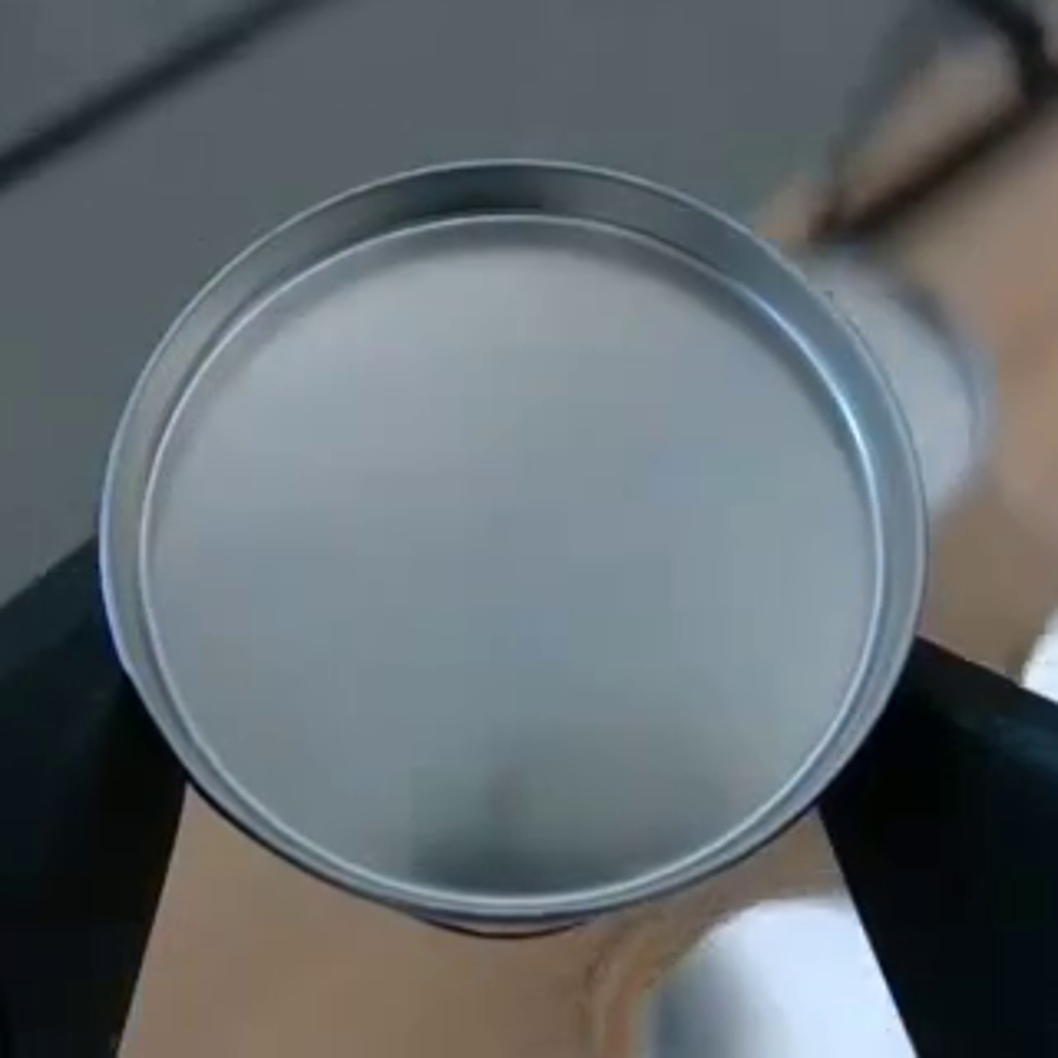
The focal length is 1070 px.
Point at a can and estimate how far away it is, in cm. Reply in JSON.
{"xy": [517, 500], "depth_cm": 9.3}
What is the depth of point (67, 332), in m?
1.398
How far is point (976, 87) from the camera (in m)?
0.450
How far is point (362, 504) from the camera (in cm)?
9.3
